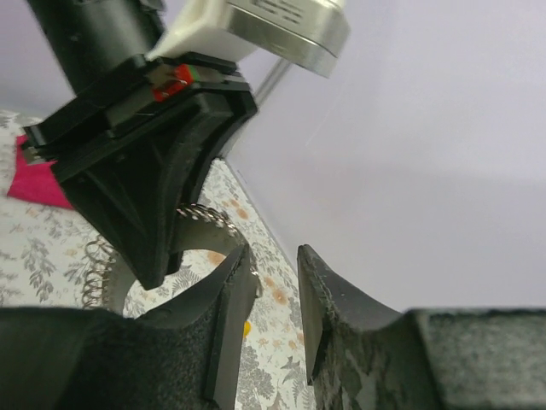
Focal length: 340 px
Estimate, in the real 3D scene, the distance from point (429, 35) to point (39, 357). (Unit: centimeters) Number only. 87.8
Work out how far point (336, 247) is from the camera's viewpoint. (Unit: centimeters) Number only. 84.4
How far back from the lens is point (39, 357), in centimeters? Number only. 3.1
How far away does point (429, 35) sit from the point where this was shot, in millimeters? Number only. 728
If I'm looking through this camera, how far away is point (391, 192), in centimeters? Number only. 76.5
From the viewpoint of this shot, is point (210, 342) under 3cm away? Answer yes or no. No.
